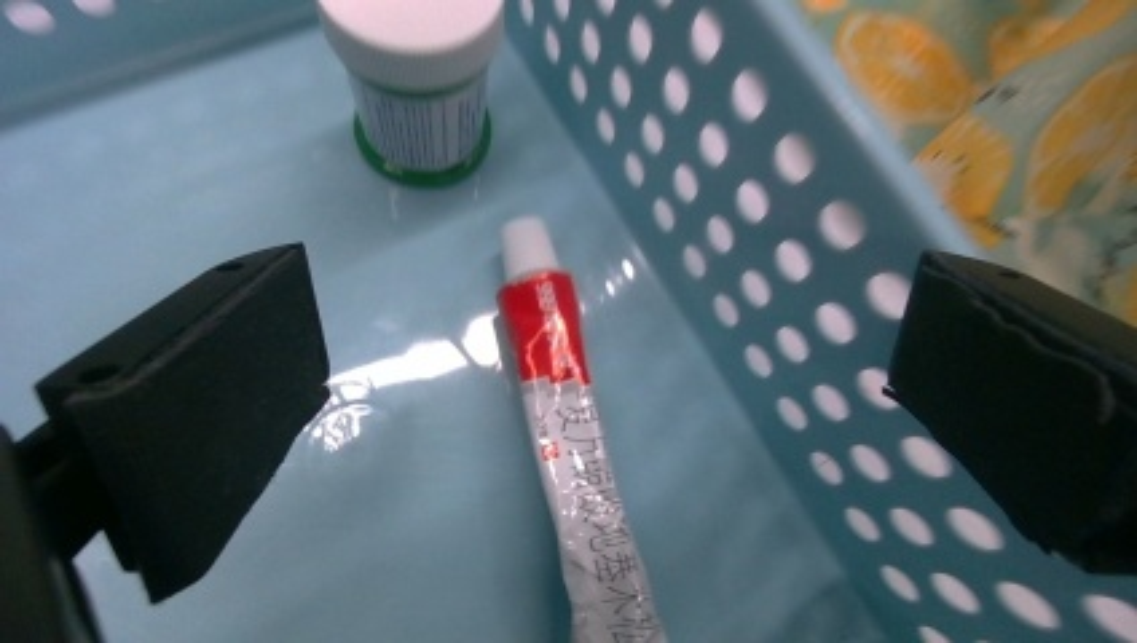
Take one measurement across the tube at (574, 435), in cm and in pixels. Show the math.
Real size ≈ 1.6 cm
Edge pixels: (534, 446), (602, 428)
Apparent size = √((602 - 534)² + (446 - 428)²) = 70 px
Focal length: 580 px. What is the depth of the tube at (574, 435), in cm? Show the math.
Depth = focal length × real size / apparent size = 580 × 1.6 / 70 = 13.3 cm
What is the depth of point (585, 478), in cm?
13.0
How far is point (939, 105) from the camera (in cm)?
19.8
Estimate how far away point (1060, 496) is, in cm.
6.4
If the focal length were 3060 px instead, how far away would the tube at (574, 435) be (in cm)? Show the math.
Depth = focal length × real size / apparent size = 3060 × 1.6 / 70 = 69.9 cm
